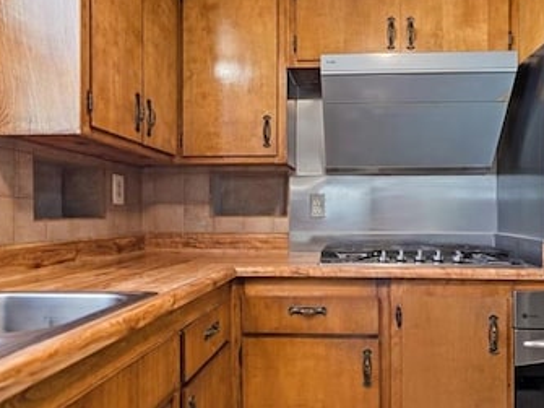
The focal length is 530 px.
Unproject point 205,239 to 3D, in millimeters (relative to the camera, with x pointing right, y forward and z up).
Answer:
(-309, 2574, -173)

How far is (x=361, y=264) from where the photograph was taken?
6.05 ft

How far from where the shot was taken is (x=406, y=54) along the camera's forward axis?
204cm

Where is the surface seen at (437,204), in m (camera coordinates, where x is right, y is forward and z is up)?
(0.79, 2.46, 0.00)

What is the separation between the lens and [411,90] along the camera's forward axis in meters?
2.10

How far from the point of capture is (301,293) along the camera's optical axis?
1853 mm

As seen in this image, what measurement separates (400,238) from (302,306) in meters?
0.81

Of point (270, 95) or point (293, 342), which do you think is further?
point (270, 95)

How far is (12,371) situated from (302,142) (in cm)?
202

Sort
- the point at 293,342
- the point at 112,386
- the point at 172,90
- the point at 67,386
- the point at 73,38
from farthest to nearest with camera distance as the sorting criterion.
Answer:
the point at 172,90 > the point at 293,342 > the point at 73,38 > the point at 112,386 > the point at 67,386

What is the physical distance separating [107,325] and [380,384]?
1206 millimetres

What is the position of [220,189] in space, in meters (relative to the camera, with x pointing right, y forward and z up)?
(-0.24, 2.61, 0.07)

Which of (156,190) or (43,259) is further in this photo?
(156,190)

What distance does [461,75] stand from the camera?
2.01m

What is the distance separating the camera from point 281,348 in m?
1.87

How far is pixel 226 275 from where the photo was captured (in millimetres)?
1712

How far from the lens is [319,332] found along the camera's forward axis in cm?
184

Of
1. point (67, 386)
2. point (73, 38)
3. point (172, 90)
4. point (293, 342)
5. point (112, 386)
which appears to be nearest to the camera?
point (67, 386)

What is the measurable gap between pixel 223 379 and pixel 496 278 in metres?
0.97

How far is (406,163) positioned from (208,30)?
1041mm

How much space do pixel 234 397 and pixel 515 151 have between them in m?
1.48

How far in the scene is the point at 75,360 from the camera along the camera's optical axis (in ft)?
2.57

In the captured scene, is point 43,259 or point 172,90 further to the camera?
point 172,90
